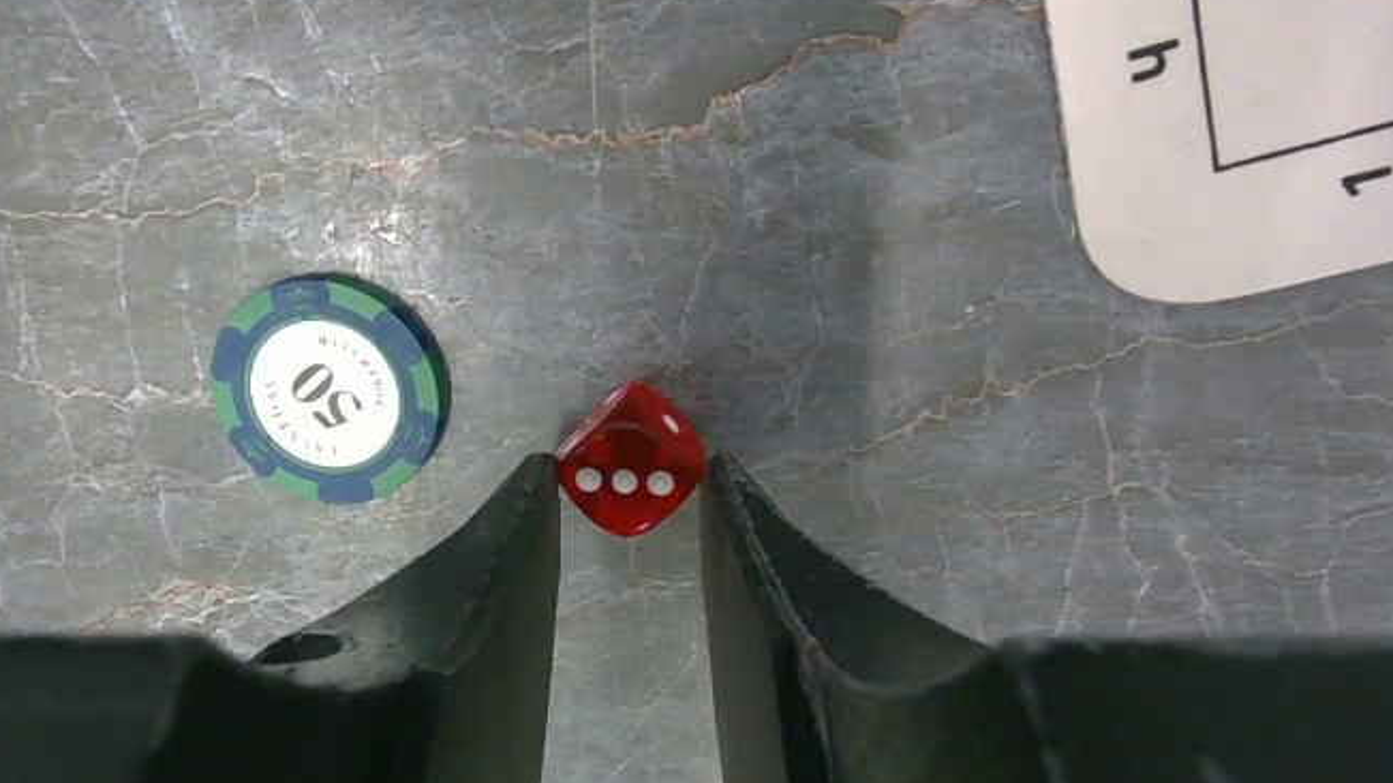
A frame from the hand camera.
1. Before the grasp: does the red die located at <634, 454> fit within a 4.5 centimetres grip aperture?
Yes.
